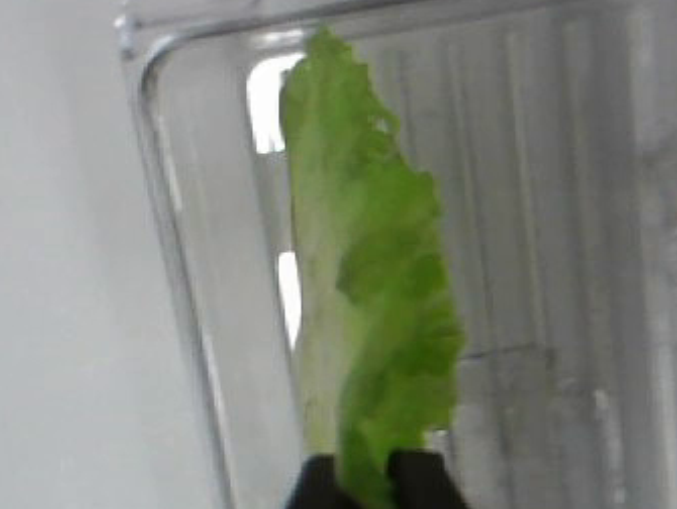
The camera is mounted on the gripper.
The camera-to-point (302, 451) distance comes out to 0.21 meters.
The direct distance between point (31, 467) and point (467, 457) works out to 0.09 meters.
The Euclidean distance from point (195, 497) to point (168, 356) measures 0.03 meters.
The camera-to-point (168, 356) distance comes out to 0.21 meters.
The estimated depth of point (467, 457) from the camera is 0.21 meters.
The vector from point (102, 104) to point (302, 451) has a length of 0.08 meters.
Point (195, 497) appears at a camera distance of 0.22 meters.
